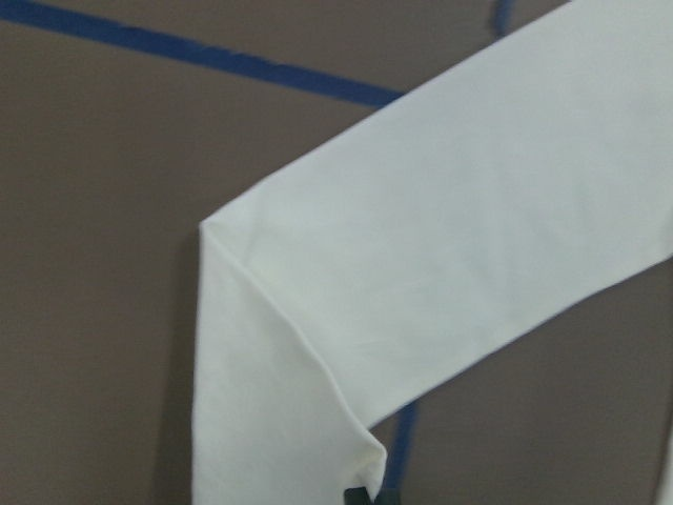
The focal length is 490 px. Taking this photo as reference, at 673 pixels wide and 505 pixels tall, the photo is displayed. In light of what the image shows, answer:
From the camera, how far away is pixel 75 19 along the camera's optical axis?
0.198 meters

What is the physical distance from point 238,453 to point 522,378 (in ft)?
0.480

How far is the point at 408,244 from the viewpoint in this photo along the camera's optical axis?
0.762ft

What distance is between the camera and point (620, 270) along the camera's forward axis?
260 millimetres

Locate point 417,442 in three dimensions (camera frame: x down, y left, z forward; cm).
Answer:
(9.3, -4.0, 24.3)

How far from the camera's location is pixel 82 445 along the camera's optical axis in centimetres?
21.0

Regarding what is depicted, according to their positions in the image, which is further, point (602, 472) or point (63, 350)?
point (602, 472)

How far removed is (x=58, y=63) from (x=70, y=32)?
0.046 feet

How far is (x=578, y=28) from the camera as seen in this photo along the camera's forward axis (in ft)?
0.810

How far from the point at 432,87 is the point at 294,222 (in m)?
0.092

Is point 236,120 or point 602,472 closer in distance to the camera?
point 236,120

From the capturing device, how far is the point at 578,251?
9.99 inches

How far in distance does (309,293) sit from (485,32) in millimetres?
152

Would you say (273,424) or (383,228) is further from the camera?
(383,228)

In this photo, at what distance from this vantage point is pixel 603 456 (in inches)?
10.54

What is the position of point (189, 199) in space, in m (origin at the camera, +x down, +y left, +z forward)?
(-0.024, 0.064, 0.212)

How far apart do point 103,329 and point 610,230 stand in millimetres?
253

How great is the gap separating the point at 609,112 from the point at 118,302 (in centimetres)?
25.7

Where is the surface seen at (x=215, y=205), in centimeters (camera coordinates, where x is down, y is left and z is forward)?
(-2.2, 5.3, 21.4)

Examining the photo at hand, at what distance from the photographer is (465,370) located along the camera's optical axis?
0.805 feet

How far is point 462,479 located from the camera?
25.0 centimetres
